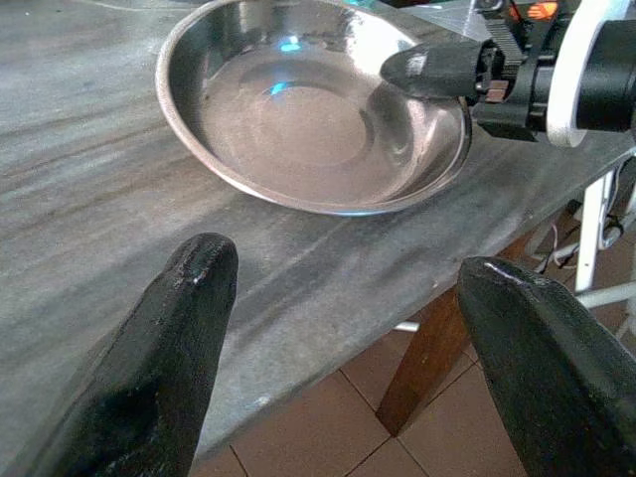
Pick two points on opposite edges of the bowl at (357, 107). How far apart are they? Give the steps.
Actual size ≈ 16.7 cm
Edges: (162, 107), (465, 107)
Size in the image = 465 - 162 = 303 px
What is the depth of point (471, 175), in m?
0.231
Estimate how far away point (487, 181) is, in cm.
22.8
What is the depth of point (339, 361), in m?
0.152
